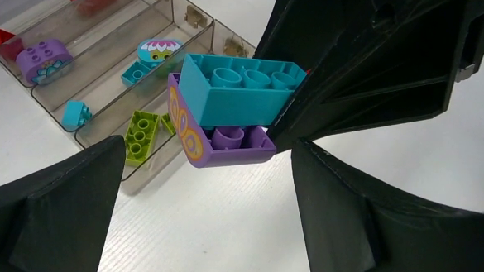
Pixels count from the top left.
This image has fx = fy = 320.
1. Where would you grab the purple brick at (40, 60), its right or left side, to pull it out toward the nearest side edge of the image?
left
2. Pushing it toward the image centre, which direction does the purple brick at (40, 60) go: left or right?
right
